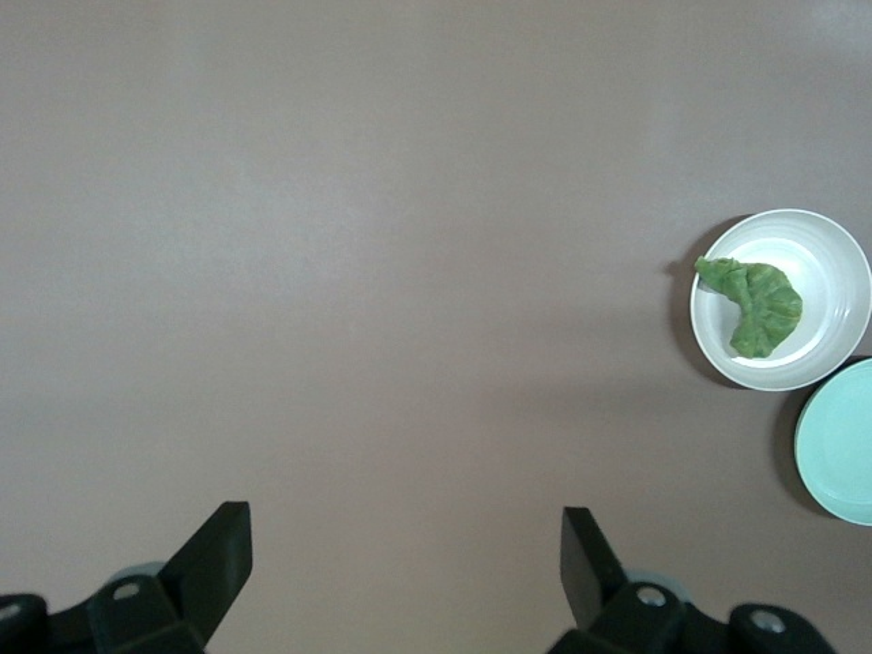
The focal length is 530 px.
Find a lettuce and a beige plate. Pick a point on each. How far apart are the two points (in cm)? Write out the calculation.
Lettuce: at (754, 301), depth ≈ 57.9 cm
Beige plate: at (834, 266), depth ≈ 57.5 cm
Offset across the image ≈ 9.5 cm
Depth offset = 57.9 − 57.5 = 0.4 cm
Distance = √(offset across the image² + depth offset²) = √(9.5² + 0.4²) = 9.5 cm
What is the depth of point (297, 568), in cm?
63.7
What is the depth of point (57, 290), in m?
0.598
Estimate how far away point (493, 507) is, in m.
0.626
